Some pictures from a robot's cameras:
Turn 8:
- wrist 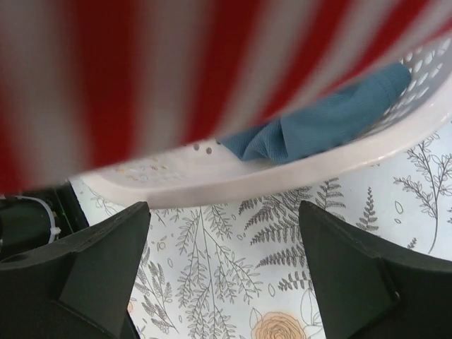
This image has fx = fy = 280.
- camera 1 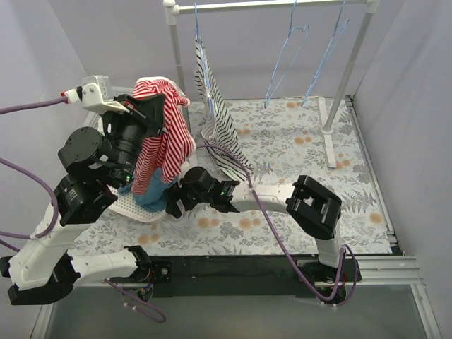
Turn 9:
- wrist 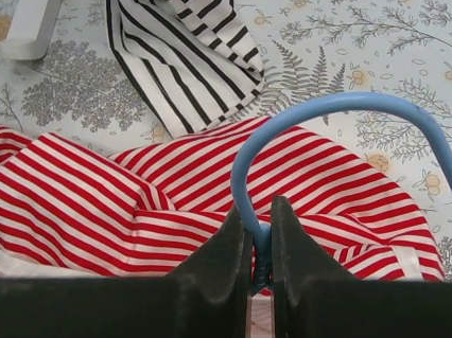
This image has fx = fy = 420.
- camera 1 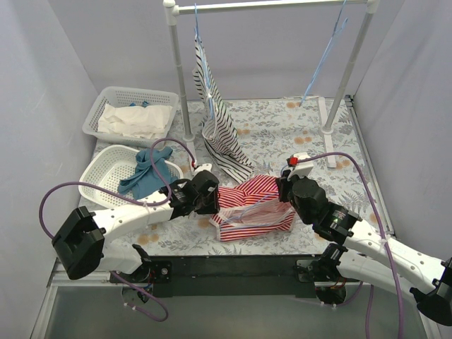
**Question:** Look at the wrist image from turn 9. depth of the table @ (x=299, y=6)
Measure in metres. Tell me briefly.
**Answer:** Seen from the camera, the table @ (x=299, y=6) lies at a depth of 0.382 m.

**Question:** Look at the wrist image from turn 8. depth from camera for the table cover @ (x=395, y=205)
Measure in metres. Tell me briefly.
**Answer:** The camera is separated from the table cover @ (x=395, y=205) by 0.189 m.

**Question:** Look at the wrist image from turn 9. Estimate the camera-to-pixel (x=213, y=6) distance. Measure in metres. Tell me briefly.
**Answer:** In camera coordinates, pixel (x=213, y=6) has a depth of 0.325 m.

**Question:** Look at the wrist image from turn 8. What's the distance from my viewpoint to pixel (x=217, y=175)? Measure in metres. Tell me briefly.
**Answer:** Along the camera's viewing axis, pixel (x=217, y=175) is 0.223 m out.

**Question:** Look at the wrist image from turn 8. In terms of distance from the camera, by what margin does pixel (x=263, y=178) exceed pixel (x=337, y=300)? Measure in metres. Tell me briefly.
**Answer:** Along the optical axis, pixel (x=263, y=178) is offset behind pixel (x=337, y=300) by 0.036 m.

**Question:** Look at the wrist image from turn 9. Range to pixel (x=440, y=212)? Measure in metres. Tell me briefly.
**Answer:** From the lens, pixel (x=440, y=212) is about 0.300 m away.

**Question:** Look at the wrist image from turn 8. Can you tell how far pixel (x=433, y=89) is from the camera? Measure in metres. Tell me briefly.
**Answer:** The estimated depth of pixel (x=433, y=89) from the camera is 0.118 m.

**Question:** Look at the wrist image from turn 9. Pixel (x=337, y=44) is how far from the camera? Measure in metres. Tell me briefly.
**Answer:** Relative to the camera, pixel (x=337, y=44) sits at a depth of 0.362 m.

